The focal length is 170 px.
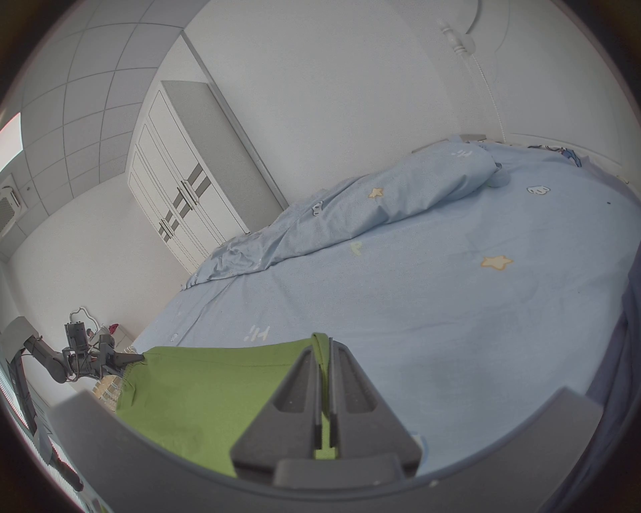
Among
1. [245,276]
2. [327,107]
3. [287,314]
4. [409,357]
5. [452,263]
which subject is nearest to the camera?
[409,357]

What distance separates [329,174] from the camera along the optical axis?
1308 millimetres

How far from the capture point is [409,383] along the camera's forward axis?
4.15 inches

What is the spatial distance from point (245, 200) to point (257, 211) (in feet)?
0.426

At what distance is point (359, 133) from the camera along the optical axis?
1057mm

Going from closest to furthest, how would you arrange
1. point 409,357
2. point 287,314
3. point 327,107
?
1. point 409,357
2. point 287,314
3. point 327,107

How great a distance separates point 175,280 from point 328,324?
2687 mm

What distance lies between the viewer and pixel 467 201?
25.0 centimetres

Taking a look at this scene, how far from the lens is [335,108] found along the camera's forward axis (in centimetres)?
99.9

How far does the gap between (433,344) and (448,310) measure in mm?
38

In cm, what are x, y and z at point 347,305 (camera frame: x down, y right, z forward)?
(6.1, 3.6, 21.2)

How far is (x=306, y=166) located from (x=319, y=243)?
117.7cm

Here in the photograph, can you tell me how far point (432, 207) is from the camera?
0.968 ft

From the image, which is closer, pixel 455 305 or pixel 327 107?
pixel 455 305

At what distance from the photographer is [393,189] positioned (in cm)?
32.7

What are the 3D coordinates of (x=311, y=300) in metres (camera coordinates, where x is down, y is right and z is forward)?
(0.065, -0.012, 0.257)

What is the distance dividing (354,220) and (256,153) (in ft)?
4.757

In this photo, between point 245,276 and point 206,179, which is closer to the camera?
point 245,276

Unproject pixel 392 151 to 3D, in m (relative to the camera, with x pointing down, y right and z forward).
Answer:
(-0.749, 0.520, 1.057)

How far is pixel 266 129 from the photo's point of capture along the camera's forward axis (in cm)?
121.3

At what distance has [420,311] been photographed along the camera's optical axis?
152 millimetres

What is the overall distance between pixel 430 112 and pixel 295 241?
4.215 feet

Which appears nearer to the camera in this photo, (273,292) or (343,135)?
(273,292)
